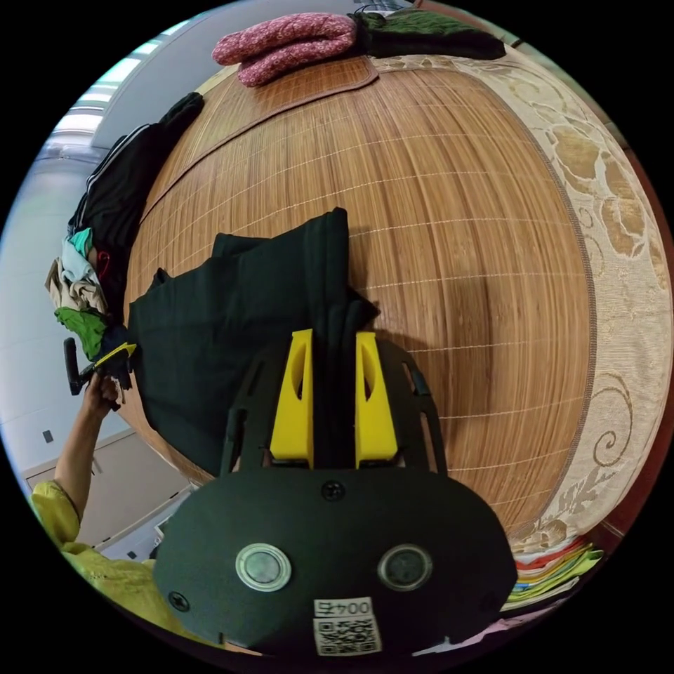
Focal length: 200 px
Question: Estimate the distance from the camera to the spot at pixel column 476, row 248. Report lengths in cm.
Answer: Somewhere near 13.2 cm.

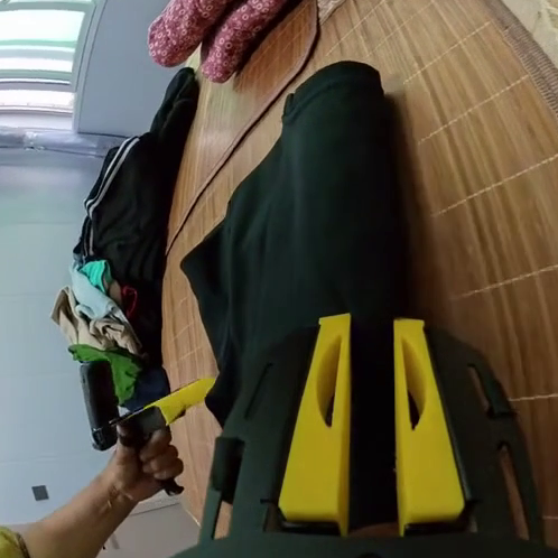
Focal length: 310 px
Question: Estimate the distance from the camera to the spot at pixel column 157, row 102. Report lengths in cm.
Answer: Somewhere near 207.0 cm.

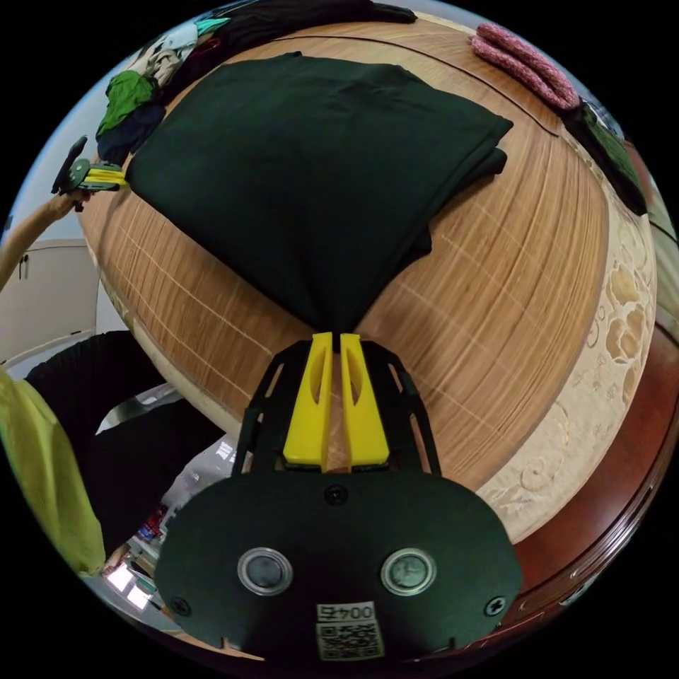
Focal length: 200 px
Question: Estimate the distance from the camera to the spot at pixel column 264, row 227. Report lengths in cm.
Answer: Somewhere near 15.5 cm.

